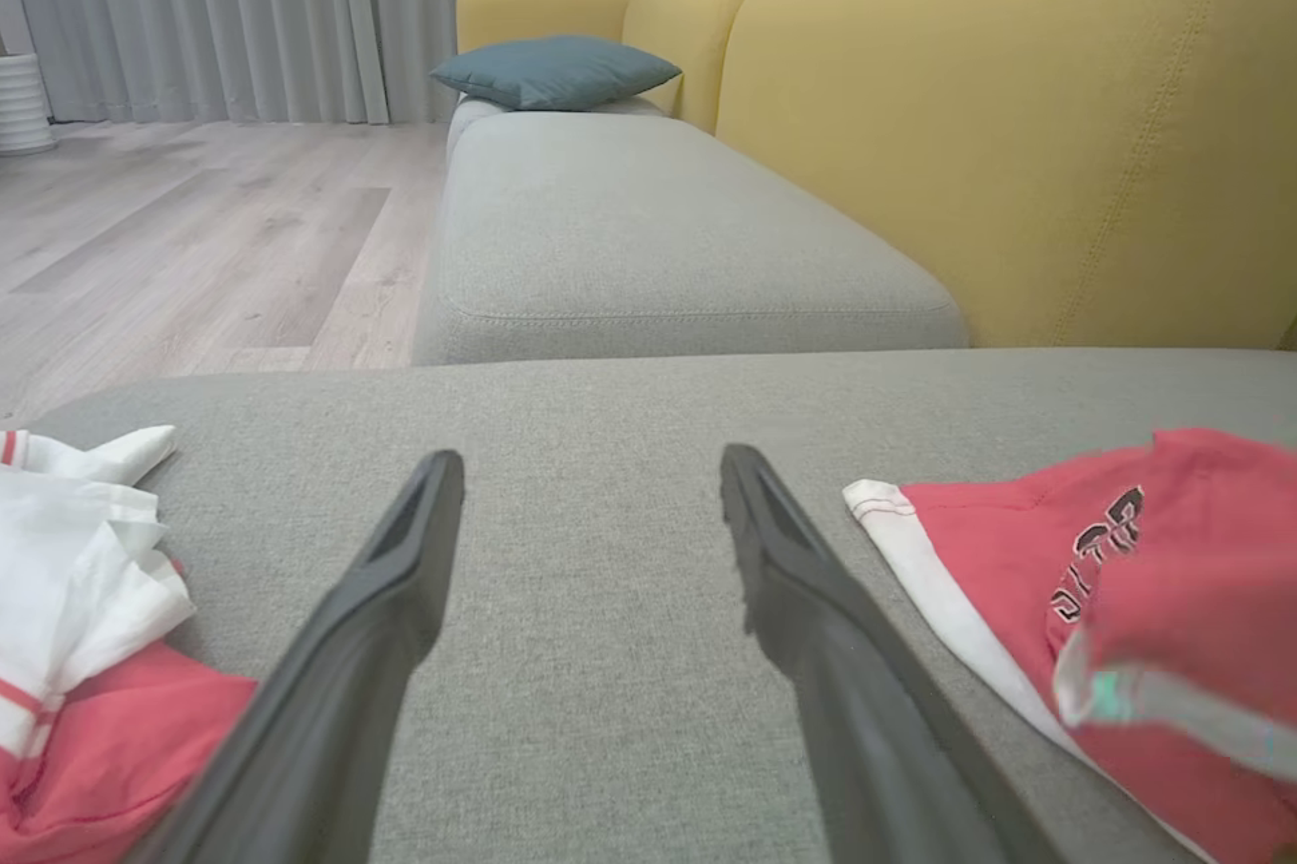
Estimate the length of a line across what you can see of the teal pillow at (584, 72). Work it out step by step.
Real span ~ 65.8 cm
Endpoints: (432, 72), (679, 72)
Span in pixels = 679 - 432 = 247 px
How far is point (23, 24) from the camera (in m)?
2.94
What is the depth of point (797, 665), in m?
0.08
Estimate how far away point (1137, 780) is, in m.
0.18
